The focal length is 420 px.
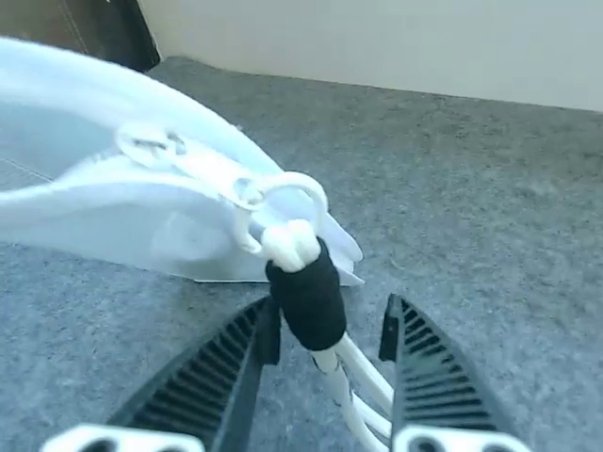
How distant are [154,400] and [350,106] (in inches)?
15.74

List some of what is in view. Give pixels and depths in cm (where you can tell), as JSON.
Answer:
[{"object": "black toggle", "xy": [303, 293], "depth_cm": 11.5}, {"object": "metal ring", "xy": [287, 188]}]

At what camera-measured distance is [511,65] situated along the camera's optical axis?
0.39m

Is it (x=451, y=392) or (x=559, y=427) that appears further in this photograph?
(x=559, y=427)

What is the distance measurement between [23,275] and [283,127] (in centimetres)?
25.7

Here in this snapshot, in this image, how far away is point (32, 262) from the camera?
33.1cm

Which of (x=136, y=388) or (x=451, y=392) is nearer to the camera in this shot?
(x=451, y=392)

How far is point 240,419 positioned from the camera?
0.09 m

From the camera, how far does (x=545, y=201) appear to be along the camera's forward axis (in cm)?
29.1

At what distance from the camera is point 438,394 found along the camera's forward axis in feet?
0.28

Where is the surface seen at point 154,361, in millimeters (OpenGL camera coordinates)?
(-93, -79, -249)

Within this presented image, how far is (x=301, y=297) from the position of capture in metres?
0.12

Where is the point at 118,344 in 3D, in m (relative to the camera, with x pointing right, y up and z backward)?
(-0.120, -0.072, -0.261)

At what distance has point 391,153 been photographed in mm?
364

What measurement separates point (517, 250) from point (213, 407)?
23.0 cm

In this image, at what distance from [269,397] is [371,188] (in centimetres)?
17.6

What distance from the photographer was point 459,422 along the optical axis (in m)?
0.08

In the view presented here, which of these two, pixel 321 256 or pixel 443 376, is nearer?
pixel 443 376
